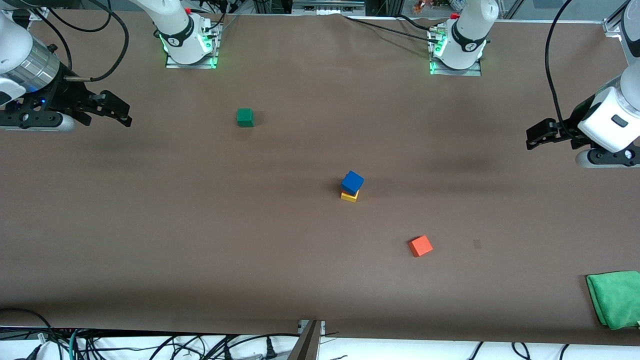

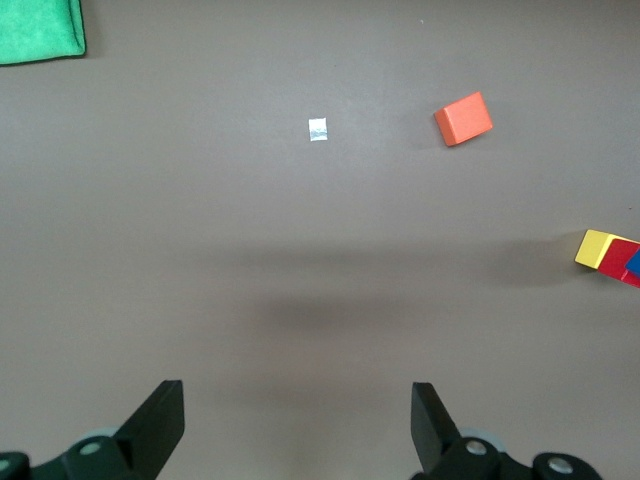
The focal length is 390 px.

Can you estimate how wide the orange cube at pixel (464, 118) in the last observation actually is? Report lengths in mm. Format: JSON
{"estimate_mm": 65}

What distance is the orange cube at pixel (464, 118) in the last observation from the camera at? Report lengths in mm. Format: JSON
{"estimate_mm": 482}

